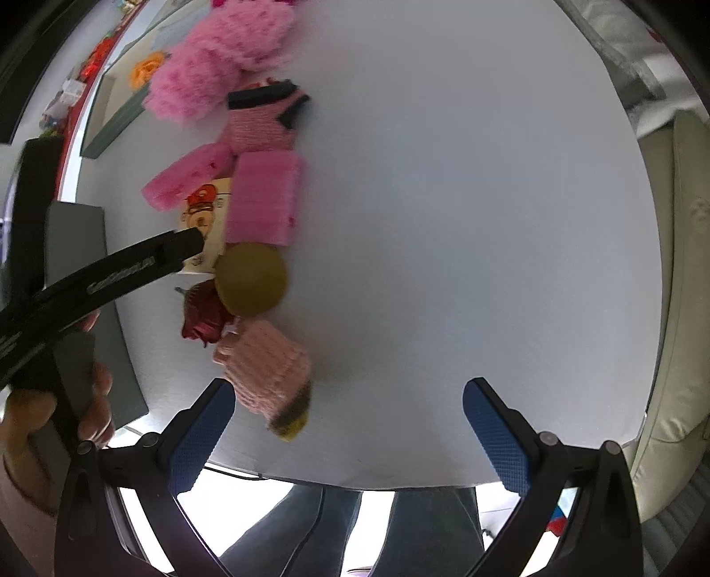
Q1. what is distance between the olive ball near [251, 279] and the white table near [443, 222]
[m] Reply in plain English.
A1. Around 0.124 m, point to point.

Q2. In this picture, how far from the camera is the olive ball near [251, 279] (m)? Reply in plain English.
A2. It's about 0.158 m away.

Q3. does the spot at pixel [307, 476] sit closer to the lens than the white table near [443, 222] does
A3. No

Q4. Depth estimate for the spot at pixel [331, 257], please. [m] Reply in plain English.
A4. Roughly 0.172 m.

